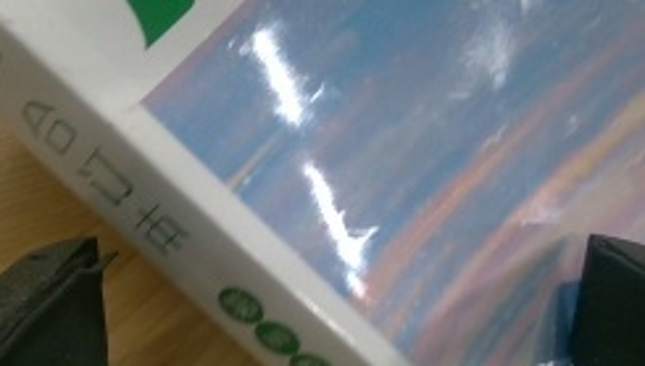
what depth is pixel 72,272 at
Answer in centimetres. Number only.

7.1

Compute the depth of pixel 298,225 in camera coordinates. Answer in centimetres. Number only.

7.8

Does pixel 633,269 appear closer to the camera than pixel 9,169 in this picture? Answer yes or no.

yes

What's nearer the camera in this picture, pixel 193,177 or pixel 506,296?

pixel 193,177

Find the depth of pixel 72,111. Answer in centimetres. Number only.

6.2

